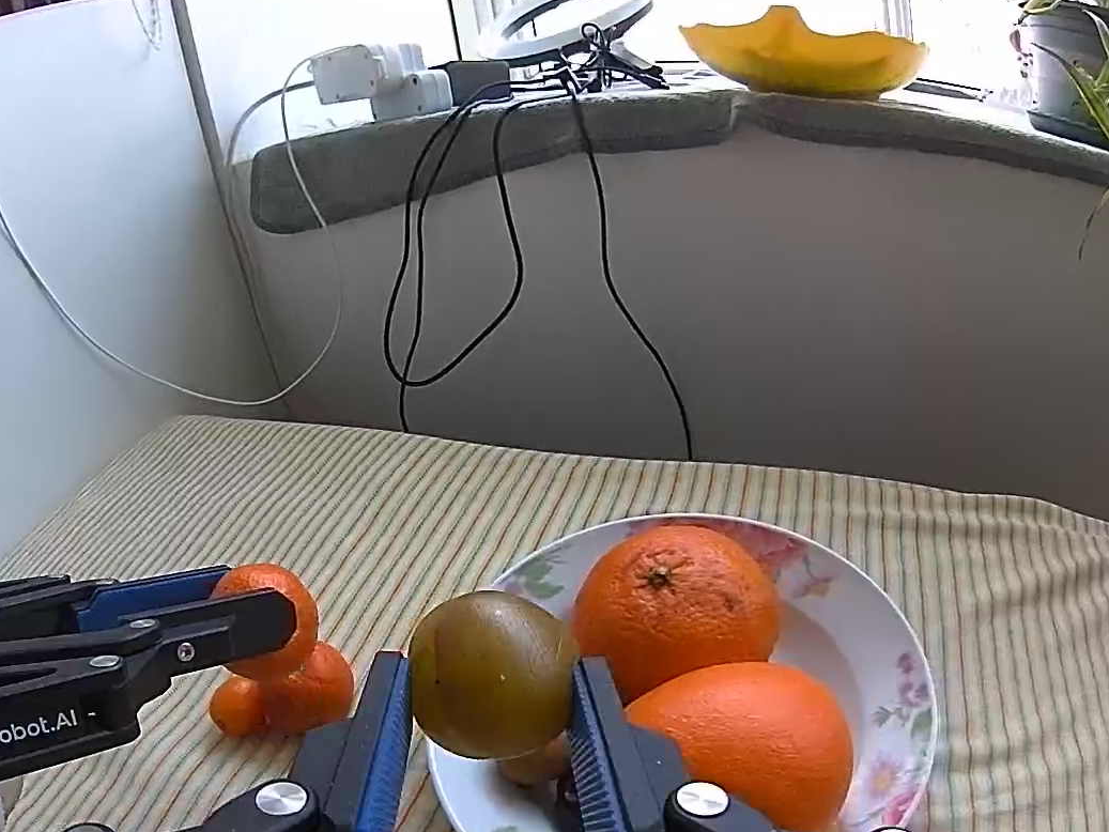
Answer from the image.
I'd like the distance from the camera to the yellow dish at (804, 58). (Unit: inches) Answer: Around 12.2 in.
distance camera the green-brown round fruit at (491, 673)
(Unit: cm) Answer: Around 10.7 cm.
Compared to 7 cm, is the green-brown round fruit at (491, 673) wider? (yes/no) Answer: No.
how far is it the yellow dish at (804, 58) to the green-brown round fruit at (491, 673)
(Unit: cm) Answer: Around 42.6 cm.
